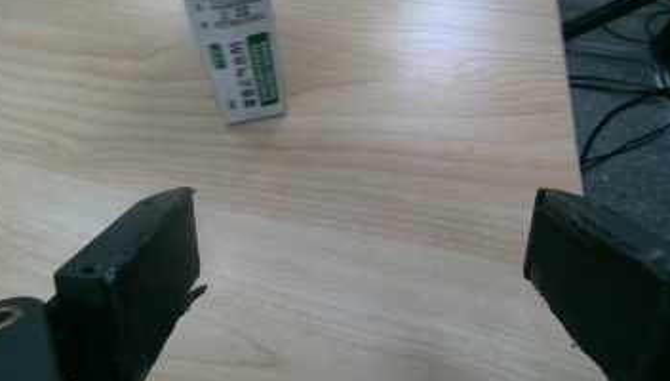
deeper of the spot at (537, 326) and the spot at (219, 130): the spot at (219, 130)
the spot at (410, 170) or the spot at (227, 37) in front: the spot at (227, 37)
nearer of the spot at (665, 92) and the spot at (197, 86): the spot at (197, 86)
